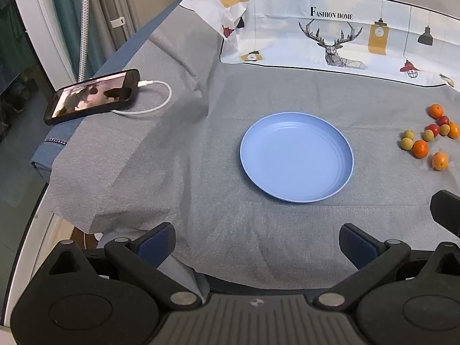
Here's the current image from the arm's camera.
Let's figure out how wide the blue plate is. Use centimeters. Tell me briefly. 19.6 cm
Quick one: depth of the orange at (421, 146) (centimeters)? Tell me briefly. Roughly 43.3 cm from the viewpoint.
Let me know the depth of the blue plate. Use centimeters. Tell me briefly. Roughly 44.2 cm.
